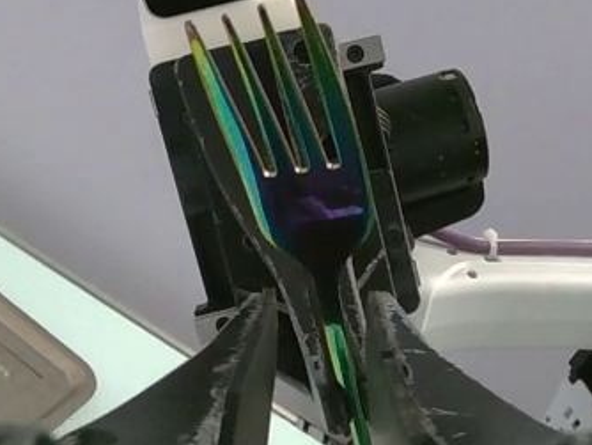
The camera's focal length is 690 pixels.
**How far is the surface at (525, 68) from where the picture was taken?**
Close to 0.727 metres.

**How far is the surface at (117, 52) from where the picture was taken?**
Close to 0.785 metres.

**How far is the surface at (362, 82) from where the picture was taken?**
Close to 0.252 metres.

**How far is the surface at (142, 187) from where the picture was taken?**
Close to 0.833 metres.

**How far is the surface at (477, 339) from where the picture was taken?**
Close to 0.380 metres.

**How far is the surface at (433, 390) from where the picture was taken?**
Close to 0.091 metres.

